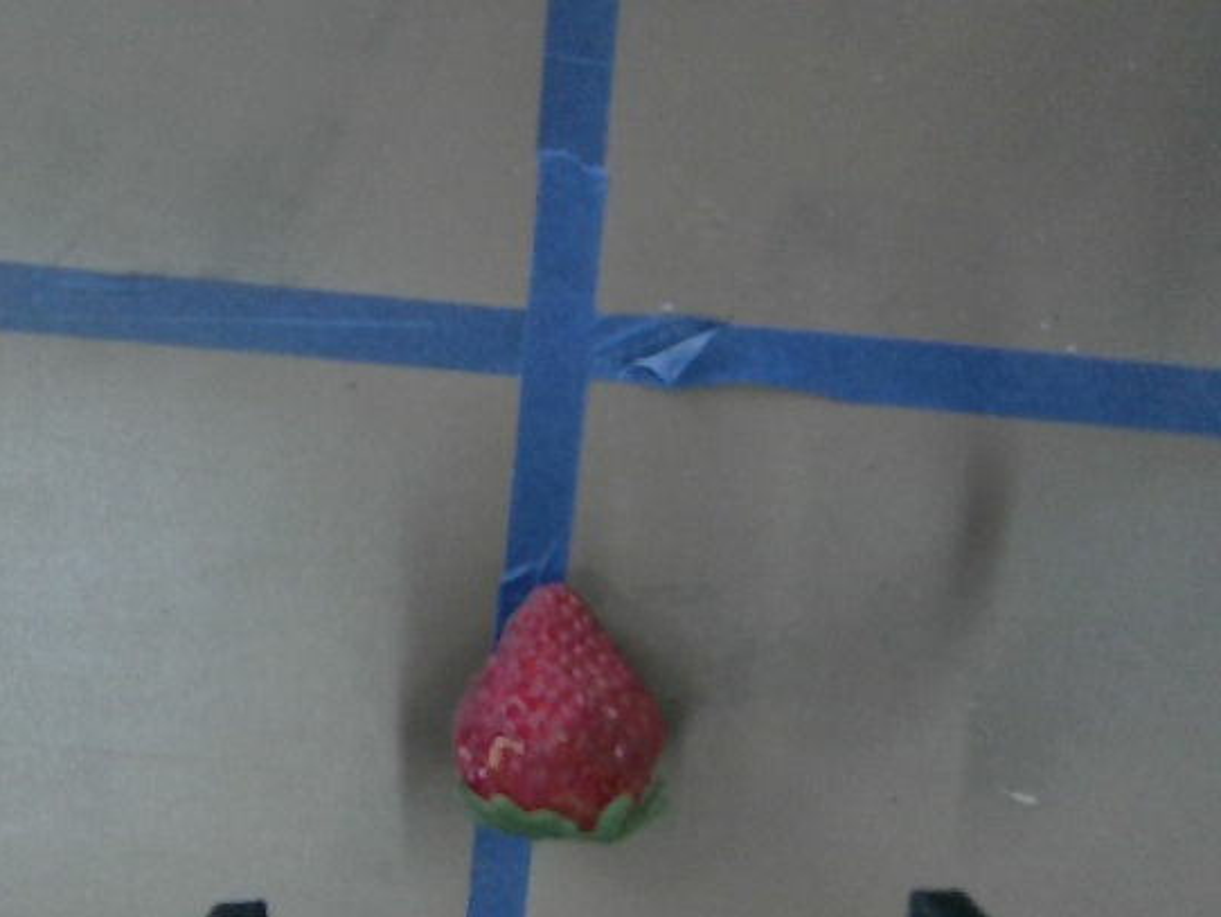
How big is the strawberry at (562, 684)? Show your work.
Real size ≈ 3.6 cm
Opposite edges: (556, 835), (566, 587)
Size in pixels = √((566 - 556)² + (835 - 587)²) = 248 px
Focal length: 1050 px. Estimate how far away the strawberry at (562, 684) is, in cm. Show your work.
Distance = focal length × real size / size in pixels = 1050 × 3.6 / 248 = 15.2 cm
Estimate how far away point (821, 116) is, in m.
0.15
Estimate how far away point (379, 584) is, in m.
0.17
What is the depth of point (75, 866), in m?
0.18
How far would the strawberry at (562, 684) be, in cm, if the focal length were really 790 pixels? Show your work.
Distance = focal length × real size / size in pixels = 790 × 3.6 / 248 = 11.5 cm
